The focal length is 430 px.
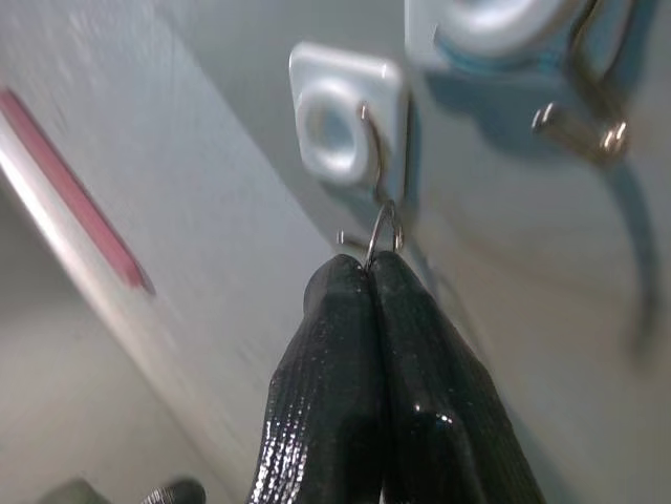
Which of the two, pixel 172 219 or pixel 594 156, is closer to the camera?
pixel 594 156

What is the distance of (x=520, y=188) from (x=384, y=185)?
0.042 m

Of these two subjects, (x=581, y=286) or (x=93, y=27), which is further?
(x=93, y=27)

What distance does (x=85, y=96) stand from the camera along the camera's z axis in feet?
1.030

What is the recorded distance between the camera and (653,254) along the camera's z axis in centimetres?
8.2

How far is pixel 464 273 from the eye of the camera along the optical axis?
0.400ft

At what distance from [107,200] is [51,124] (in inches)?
3.97

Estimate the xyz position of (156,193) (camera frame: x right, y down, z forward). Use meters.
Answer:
(-0.133, -0.040, 0.316)

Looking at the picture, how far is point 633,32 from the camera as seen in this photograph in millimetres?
66

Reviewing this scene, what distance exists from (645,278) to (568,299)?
0.72 inches

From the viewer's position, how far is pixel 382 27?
0.322ft

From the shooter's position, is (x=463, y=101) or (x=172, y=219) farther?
(x=172, y=219)

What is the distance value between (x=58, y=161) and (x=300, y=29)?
1.692 feet

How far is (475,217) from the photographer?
0.108m

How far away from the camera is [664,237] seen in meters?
0.079

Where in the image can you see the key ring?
[385, 232]

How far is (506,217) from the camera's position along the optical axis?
0.102m

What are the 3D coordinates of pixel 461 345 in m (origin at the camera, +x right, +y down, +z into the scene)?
(0.020, 0.016, 0.067)
